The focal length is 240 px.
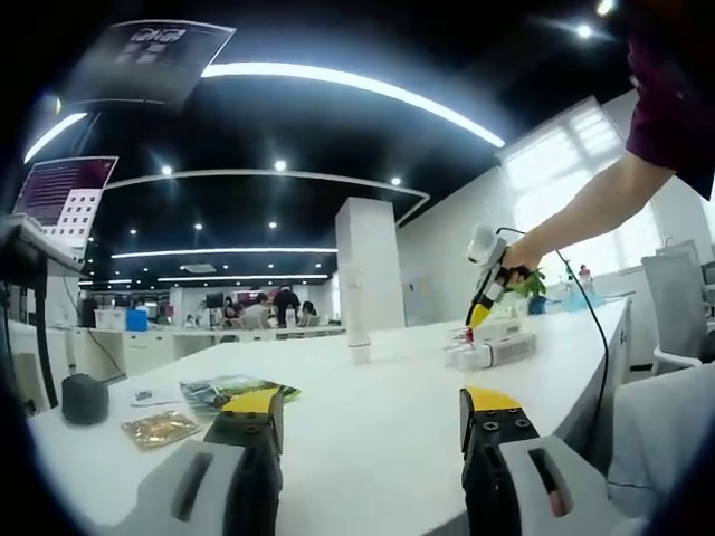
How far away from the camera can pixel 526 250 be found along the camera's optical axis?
37.8 centimetres

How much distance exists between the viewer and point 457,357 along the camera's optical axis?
27.9 centimetres

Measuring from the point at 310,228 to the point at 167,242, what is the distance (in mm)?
3213

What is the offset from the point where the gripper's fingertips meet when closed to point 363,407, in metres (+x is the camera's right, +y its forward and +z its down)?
(0.000, 0.065, 0.061)

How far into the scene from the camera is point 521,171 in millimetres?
2151

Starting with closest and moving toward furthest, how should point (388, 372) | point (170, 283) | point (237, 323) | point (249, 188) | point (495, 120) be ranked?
point (388, 372) → point (495, 120) → point (249, 188) → point (237, 323) → point (170, 283)

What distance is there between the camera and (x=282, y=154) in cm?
236.3

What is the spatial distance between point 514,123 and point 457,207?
5.134ft

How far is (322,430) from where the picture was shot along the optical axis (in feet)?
0.470

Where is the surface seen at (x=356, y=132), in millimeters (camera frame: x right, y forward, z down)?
(-108, 2197, -1616)

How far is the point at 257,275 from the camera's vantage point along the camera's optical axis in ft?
17.346

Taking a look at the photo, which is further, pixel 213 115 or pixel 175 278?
pixel 175 278

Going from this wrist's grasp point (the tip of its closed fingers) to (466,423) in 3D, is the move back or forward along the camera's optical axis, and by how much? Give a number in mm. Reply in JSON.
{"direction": "back", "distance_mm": 41}

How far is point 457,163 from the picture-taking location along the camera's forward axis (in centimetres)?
272.6

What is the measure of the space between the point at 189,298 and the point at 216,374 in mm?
5762

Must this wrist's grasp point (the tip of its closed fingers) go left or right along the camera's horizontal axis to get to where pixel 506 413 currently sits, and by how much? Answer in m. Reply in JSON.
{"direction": "right", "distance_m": 0.060}

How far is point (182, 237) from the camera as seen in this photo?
3598mm

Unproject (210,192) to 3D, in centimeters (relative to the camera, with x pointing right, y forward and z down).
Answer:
(-228.2, 272.2, -129.6)

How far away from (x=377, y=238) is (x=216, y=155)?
241.8 cm

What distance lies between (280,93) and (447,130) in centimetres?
179.5

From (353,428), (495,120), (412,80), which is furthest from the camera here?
(495,120)

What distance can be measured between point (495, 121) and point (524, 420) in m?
2.908

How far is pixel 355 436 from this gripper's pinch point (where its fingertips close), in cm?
5.5

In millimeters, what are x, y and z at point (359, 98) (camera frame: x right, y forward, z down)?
(-73, 1741, -1722)

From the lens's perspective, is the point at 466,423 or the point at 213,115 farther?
the point at 213,115

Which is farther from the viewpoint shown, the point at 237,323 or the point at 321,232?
the point at 321,232

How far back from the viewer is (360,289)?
0.429m
